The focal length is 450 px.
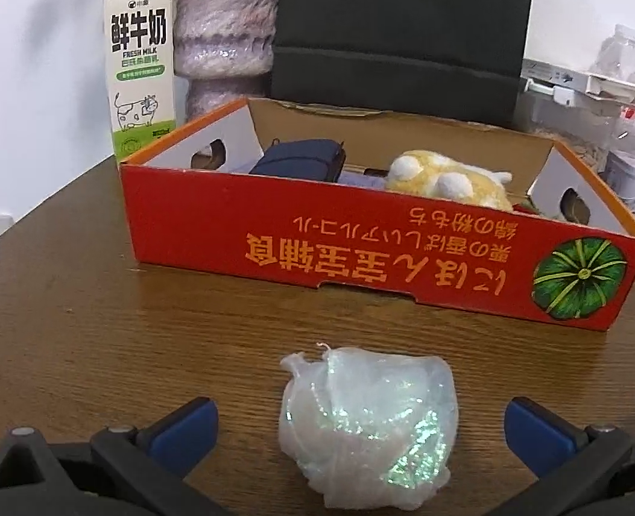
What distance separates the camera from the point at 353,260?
0.843ft

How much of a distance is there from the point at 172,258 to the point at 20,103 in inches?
23.16

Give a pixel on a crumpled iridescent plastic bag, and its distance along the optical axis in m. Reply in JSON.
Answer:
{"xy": [368, 425], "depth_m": 0.123}

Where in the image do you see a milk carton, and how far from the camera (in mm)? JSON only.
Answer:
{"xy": [140, 58], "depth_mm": 406}

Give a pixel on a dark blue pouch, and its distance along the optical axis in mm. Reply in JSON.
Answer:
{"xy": [298, 160], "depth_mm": 332}

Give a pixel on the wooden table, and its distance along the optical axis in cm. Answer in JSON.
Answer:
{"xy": [63, 347], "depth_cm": 22.1}

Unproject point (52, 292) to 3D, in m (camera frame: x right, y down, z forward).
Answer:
(-0.179, 0.020, 0.265)

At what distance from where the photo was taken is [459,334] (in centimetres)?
24.2

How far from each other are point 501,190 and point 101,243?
29.4 cm

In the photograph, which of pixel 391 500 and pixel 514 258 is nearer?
pixel 391 500

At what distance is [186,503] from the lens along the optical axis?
6.6cm

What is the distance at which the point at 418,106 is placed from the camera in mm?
435

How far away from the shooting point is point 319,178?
0.313 metres

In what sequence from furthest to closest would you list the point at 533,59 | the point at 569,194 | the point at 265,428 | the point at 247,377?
the point at 533,59 > the point at 569,194 > the point at 247,377 > the point at 265,428

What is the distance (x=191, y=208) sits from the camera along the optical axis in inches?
10.30

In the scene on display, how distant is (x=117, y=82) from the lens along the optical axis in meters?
0.408

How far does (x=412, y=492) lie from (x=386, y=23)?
0.419 meters

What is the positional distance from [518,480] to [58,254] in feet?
1.103

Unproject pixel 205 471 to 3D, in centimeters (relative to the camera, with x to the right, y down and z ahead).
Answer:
(-4.7, 8.4, 16.2)

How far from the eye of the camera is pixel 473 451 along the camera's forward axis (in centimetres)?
17.3

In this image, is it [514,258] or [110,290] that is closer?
[514,258]

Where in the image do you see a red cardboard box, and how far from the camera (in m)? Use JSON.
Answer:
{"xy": [383, 257], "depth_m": 0.251}

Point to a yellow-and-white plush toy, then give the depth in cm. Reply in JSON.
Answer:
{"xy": [446, 181], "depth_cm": 27.4}
